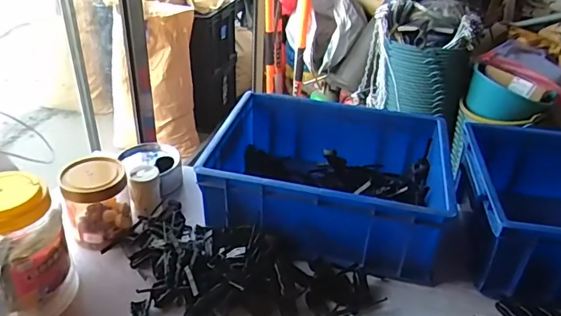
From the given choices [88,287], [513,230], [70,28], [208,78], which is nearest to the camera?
[513,230]

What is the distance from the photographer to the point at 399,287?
62.3cm

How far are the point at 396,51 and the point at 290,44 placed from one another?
619mm

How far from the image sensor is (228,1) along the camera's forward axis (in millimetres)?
2203

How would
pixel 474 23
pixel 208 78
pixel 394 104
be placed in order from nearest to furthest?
1. pixel 474 23
2. pixel 394 104
3. pixel 208 78

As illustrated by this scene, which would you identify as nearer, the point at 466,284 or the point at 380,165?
the point at 466,284

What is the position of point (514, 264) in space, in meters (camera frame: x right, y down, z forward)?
(0.292, 0.133, 0.585)

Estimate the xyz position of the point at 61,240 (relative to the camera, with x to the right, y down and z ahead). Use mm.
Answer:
(-258, 97, 552)

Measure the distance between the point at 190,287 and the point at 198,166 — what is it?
159 millimetres

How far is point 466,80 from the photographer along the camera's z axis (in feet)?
5.288

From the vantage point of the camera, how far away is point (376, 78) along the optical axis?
1.756 meters

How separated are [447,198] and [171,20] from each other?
1624 mm

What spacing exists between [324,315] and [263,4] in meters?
1.608

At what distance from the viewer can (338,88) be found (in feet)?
6.435

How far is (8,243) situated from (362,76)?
61.61 inches

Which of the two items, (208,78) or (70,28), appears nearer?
(70,28)

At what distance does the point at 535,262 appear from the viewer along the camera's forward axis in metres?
0.577

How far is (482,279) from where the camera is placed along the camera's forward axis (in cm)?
61.6

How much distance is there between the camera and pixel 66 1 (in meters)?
0.933

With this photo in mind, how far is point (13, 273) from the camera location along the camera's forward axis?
496mm

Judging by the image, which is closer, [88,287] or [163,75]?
[88,287]

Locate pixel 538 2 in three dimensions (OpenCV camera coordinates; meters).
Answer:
(1.186, -0.713, 2.147)

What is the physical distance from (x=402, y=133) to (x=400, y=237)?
9.44 inches
